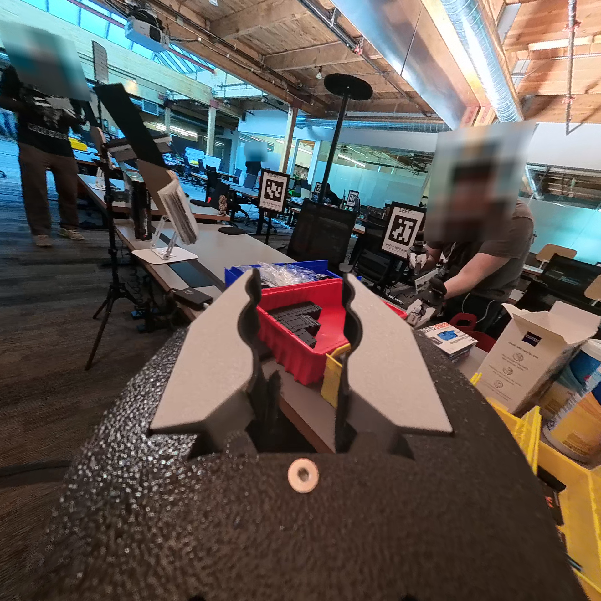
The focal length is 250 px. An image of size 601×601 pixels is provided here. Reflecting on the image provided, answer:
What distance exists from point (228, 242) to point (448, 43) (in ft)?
11.388

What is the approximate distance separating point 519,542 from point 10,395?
1782 millimetres

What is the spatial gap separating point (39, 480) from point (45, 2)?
23.642 ft

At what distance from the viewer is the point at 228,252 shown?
135.5 centimetres

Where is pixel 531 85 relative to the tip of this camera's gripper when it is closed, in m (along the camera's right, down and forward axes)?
(3.398, -3.153, 3.565)

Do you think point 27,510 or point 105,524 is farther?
point 27,510

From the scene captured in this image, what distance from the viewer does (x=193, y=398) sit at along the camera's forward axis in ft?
0.224

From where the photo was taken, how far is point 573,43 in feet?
7.981

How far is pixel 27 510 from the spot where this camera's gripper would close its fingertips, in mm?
1323

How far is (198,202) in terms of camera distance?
2.061 metres

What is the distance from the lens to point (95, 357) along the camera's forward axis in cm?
143.6

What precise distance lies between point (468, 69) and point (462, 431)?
15.654 ft

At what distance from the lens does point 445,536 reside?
42 millimetres

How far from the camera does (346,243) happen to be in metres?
1.957

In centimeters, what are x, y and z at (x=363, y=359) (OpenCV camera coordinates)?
(2.0, 1.9, 8.1)

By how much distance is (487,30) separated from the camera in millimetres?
2289

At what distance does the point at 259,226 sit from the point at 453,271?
420.3 centimetres

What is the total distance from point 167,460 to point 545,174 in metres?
6.993

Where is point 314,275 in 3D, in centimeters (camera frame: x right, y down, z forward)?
(5.2, -9.4, 94.8)

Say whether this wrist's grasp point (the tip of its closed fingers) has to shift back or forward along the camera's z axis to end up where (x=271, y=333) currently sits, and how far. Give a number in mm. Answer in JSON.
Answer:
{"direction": "forward", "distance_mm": 424}

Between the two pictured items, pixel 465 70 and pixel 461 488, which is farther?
pixel 465 70

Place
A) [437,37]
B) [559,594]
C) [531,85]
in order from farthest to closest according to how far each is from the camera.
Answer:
[531,85] → [437,37] → [559,594]

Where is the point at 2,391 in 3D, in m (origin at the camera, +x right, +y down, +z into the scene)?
(-1.357, 0.415, 1.150)

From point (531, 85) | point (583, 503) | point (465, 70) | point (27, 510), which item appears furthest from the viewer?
point (531, 85)

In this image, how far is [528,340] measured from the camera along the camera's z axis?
21.76 inches

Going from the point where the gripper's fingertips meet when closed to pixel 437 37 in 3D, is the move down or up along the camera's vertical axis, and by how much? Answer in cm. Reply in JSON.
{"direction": "up", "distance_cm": 304.9}

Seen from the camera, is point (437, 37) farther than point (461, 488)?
Yes
